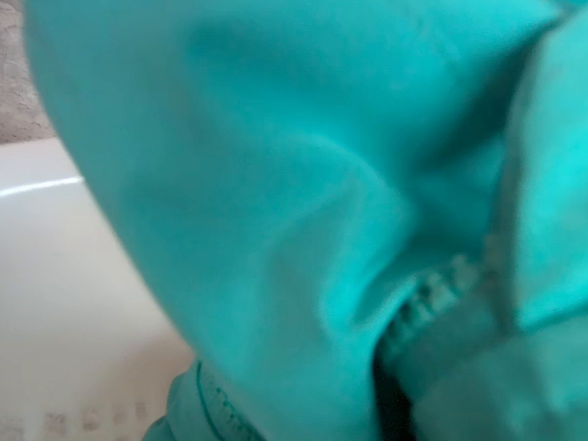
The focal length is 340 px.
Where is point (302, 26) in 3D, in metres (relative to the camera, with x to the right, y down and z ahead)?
(0.002, -0.025, 0.051)

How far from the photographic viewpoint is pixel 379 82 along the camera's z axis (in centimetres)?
5.0

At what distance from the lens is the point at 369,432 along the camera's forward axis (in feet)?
0.188

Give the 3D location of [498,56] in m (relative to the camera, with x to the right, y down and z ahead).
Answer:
(0.029, -0.021, 0.045)

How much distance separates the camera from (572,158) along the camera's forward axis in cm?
4.1

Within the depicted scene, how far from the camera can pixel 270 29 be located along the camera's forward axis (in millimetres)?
52

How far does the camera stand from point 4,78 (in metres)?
0.216

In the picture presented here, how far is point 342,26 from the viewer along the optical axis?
0.049 metres

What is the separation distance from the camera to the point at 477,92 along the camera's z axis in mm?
47

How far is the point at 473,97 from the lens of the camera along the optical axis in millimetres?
48

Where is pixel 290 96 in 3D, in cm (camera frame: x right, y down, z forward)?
(0.0, -1.7, 5.4)

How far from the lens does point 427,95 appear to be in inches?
1.93

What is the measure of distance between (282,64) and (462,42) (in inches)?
1.01
